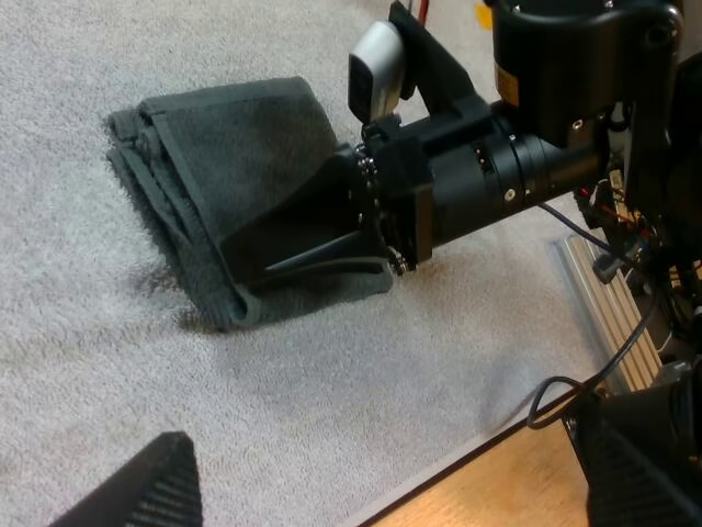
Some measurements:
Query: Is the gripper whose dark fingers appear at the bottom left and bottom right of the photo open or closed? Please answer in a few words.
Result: It is open.
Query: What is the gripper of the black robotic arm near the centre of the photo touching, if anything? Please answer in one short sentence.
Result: The gripper is touching a dark grey-green folded towel.
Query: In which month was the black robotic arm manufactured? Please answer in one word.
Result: Indeterminable
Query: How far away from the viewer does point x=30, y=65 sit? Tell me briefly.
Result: I'd estimate 36.5 cm.
